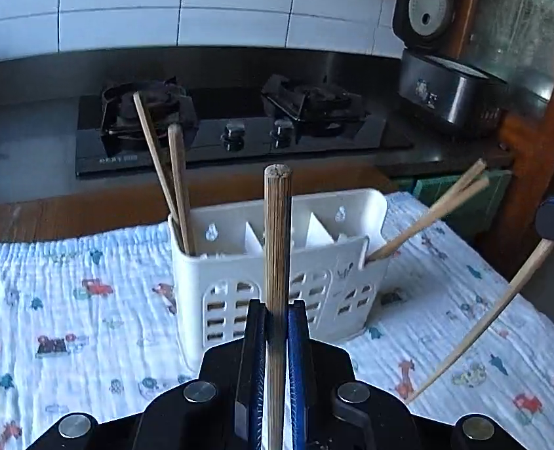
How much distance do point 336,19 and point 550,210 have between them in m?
1.165

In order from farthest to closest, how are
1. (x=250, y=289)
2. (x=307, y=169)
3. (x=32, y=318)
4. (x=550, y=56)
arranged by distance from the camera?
(x=550, y=56) > (x=307, y=169) > (x=32, y=318) > (x=250, y=289)

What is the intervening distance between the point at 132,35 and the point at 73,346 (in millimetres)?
876

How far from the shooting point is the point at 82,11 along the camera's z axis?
0.840 m

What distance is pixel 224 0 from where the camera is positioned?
0.978 meters

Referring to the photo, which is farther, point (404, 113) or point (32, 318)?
point (404, 113)

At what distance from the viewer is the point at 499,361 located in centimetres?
38.7

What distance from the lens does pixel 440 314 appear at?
1.476ft

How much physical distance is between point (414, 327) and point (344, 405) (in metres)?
0.389

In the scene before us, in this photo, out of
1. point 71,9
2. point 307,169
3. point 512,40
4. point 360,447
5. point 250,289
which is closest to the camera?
point 360,447

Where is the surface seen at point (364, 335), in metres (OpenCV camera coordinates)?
(0.093, 0.118, 0.411)

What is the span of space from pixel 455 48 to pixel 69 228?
126.4cm

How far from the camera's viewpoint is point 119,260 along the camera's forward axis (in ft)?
1.496

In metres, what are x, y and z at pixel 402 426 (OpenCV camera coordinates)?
(0.024, 0.038, 0.067)

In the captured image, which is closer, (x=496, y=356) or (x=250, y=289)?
(x=250, y=289)

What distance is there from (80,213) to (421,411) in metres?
0.490

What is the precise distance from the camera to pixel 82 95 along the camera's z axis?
0.943m

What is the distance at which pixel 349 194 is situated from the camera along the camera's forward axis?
36.8cm

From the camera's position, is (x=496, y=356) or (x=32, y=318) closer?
(x=32, y=318)

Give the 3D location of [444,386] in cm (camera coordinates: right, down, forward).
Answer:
(16.7, 16.3, 36.0)

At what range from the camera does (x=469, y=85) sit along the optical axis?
924mm

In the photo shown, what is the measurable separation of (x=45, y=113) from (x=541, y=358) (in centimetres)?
105.8

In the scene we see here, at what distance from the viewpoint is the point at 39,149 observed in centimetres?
67.9
